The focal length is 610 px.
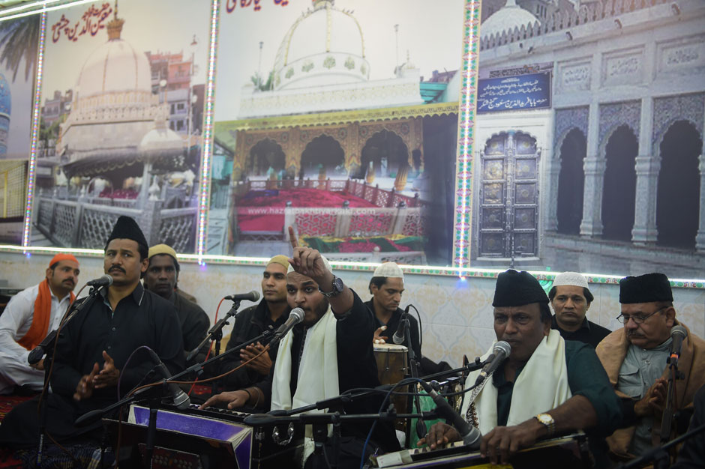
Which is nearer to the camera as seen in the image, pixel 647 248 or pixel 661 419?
pixel 661 419

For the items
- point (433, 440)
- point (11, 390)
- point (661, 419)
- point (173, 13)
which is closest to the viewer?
point (433, 440)

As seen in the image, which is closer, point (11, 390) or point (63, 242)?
point (11, 390)

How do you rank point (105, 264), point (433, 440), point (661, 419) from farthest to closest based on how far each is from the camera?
point (105, 264), point (661, 419), point (433, 440)

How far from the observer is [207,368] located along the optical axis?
4.14 m

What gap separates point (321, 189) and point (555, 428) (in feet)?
15.1

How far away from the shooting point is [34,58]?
28.1 feet

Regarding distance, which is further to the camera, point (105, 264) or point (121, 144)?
point (121, 144)

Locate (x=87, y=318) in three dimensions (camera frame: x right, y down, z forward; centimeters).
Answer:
(-147, 47, 336)

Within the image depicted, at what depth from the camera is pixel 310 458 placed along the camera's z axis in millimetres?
2521

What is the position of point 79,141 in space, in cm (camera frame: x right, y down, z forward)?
(-361, -123, 805)

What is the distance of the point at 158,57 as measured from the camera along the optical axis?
24.6 ft

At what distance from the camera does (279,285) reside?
4250 millimetres

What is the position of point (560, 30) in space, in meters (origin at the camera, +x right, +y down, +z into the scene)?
(1.87, -1.83, 5.45)

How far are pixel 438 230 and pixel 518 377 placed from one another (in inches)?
136

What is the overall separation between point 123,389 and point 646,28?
4832mm

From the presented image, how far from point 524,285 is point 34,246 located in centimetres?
767

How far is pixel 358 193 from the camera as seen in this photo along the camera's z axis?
618 centimetres

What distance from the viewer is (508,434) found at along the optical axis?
1.85 meters

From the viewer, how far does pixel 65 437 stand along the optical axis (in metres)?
3.21

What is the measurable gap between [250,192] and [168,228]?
121 centimetres

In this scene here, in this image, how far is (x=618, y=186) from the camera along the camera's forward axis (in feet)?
17.0

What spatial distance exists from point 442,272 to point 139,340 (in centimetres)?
305
